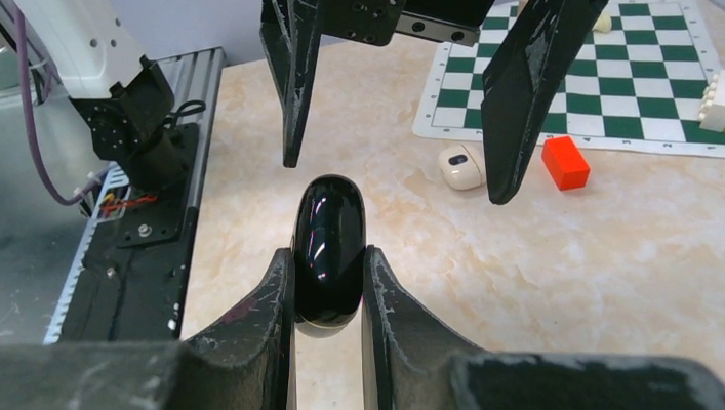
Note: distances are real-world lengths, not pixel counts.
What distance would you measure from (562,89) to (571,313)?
29.5 cm

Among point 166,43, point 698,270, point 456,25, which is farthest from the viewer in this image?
point 166,43

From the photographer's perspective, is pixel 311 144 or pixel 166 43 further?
pixel 166 43

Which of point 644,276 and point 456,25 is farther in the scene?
point 644,276

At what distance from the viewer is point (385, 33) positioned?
20.3 cm

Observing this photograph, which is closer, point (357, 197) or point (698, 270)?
point (357, 197)

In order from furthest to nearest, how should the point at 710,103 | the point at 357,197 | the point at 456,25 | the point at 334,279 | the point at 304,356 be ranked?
1. the point at 710,103
2. the point at 456,25
3. the point at 357,197
4. the point at 334,279
5. the point at 304,356

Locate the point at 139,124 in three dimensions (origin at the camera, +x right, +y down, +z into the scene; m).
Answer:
(-0.219, -0.079, 0.425)

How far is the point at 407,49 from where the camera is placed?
0.651m

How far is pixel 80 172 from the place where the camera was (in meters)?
0.565

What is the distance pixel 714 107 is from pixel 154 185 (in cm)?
59.4

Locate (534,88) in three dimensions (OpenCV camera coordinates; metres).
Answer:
(0.062, -0.042, 0.162)

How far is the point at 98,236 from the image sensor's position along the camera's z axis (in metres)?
0.479

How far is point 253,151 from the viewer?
548 mm

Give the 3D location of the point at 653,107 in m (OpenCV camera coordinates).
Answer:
(0.323, -0.109, 0.497)

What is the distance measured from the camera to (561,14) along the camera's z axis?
0.156m

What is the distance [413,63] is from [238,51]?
31.8 cm

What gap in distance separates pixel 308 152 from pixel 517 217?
0.816 ft

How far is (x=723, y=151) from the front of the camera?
0.442 meters

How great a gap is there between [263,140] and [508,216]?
30.9 cm

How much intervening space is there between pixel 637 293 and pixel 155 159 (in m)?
0.480

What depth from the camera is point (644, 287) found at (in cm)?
36.4

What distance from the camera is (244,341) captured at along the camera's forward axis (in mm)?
75
